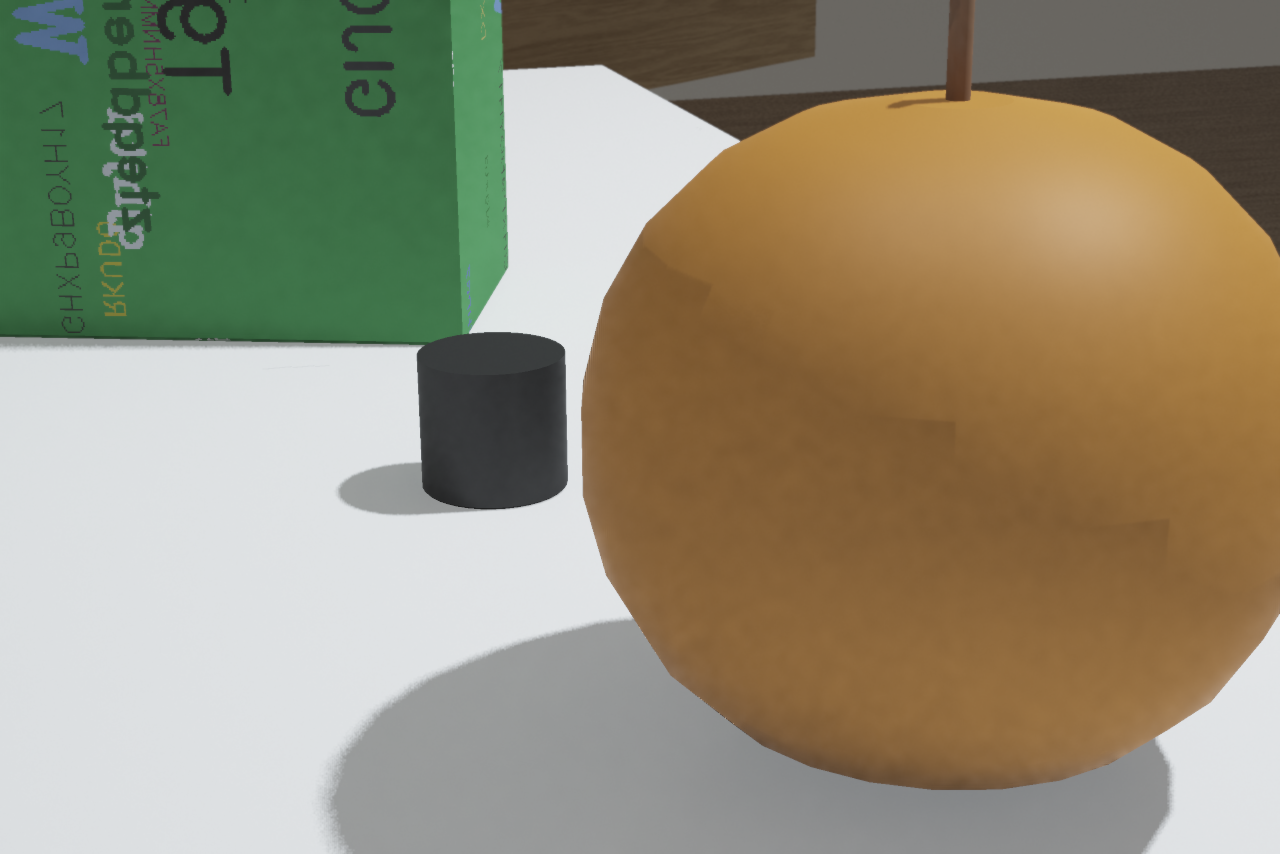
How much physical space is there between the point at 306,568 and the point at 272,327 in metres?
0.109

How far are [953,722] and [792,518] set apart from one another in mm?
25

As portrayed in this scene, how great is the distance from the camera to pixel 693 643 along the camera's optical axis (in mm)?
194

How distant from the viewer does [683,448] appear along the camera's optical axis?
186 millimetres

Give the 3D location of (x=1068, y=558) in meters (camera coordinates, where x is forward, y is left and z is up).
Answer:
(0.175, -0.038, -0.012)

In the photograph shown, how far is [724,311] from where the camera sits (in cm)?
18.5

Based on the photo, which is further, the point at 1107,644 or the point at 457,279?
the point at 457,279

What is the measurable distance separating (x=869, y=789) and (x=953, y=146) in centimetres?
7.0

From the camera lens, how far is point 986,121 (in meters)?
0.193

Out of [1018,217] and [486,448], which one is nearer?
[1018,217]

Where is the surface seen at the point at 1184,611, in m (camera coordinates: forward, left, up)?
(0.182, -0.050, -0.017)

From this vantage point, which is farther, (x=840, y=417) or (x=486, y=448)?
(x=486, y=448)

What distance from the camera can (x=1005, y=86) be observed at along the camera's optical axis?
5.188 meters

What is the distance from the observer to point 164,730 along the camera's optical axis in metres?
0.226

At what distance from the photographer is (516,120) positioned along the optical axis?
23.11 inches

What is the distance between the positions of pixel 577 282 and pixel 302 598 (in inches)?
6.40

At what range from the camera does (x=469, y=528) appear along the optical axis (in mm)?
283

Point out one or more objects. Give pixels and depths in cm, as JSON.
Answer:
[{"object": "cap", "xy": [493, 419], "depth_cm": 28.5}]
